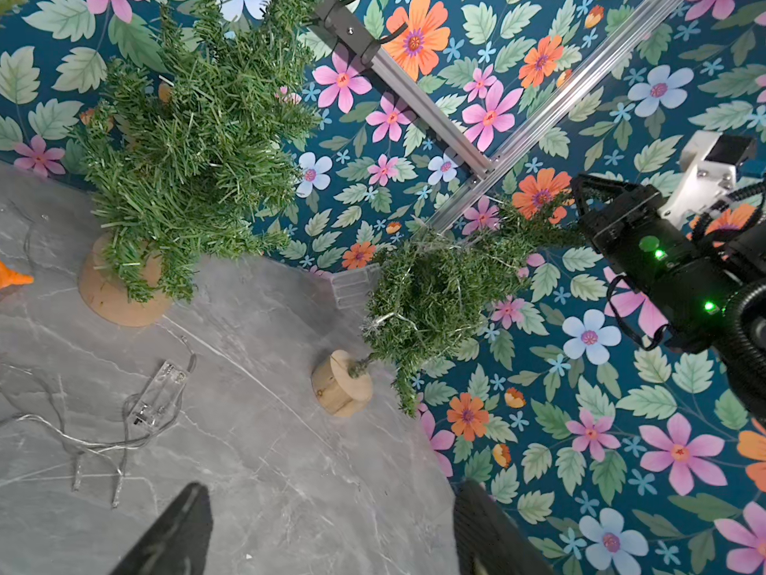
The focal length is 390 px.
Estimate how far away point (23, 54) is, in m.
0.463
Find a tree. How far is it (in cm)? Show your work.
Position in the image: (191, 165)
Opposite edges: (97, 106), (314, 123)
Apparent size = sqrt((314 - 97)^2 + (123 - 106)^2) = 218 px
True size: about 19.3 cm
Depth = focal length * true size / apparent size = 390 * 19.3 / 218 = 34.5 cm
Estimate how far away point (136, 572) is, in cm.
6.2
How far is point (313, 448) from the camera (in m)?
0.554
